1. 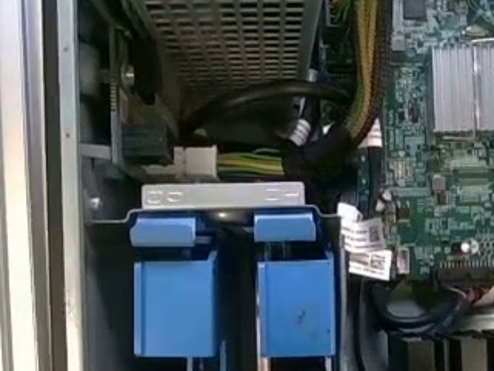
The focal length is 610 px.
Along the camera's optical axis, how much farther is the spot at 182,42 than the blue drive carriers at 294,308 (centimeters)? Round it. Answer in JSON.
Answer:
{"value_cm": 4}
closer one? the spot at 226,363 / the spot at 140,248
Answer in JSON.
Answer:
{"value": "spot at 140,248"}
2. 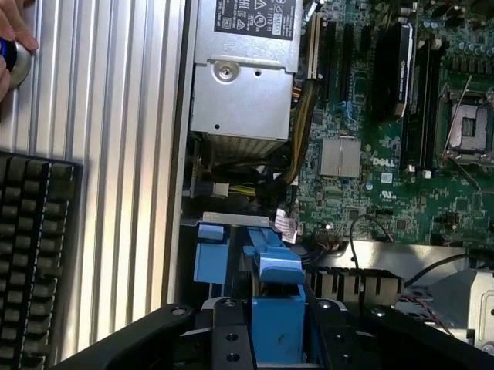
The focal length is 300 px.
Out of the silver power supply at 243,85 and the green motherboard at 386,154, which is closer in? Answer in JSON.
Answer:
{"value": "silver power supply"}
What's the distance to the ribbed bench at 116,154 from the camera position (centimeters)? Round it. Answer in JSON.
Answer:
{"value_cm": 36}
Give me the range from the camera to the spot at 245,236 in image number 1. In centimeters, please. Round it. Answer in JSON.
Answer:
{"value_cm": 18}
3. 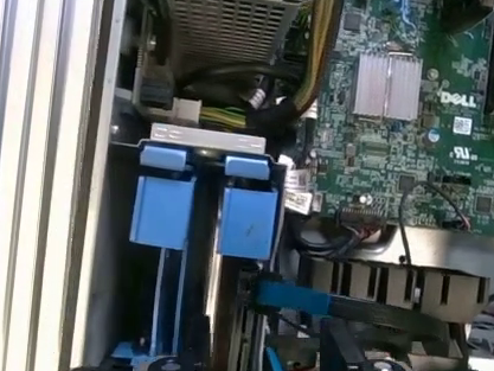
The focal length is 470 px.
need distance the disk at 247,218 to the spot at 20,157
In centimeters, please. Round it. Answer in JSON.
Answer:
{"value_cm": 22}
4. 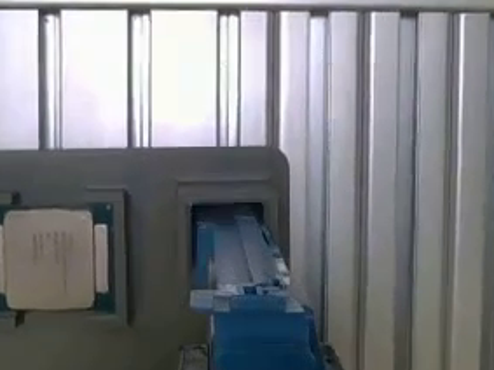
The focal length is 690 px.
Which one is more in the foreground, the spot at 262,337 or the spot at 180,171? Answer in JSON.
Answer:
{"value": "spot at 262,337"}
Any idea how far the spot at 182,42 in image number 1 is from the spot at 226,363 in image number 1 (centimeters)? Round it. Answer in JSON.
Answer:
{"value_cm": 11}
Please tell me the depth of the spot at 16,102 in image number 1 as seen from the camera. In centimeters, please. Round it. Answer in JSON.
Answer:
{"value_cm": 34}
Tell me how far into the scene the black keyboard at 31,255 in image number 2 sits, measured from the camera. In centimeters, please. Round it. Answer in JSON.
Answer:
{"value_cm": 32}
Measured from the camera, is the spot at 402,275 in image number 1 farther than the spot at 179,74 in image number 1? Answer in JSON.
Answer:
{"value": true}
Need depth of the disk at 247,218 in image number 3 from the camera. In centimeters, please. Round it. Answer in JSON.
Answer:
{"value_cm": 18}
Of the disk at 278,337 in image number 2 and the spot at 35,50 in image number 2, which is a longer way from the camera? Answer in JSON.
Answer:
{"value": "spot at 35,50 in image number 2"}
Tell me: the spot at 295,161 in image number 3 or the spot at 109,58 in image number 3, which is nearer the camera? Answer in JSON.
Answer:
{"value": "spot at 109,58 in image number 3"}
